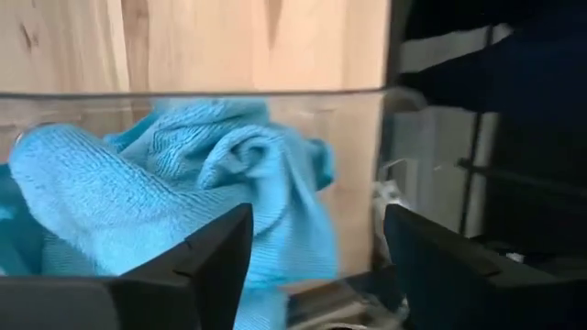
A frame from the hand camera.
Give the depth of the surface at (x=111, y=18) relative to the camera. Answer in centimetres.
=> 19.1
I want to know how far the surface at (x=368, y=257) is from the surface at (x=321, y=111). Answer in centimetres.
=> 18.3
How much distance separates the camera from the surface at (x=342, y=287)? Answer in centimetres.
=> 33.1
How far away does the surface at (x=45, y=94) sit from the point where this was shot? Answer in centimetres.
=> 18.4
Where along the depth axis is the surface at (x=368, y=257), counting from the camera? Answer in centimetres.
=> 34.7
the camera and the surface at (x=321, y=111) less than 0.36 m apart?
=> Yes.
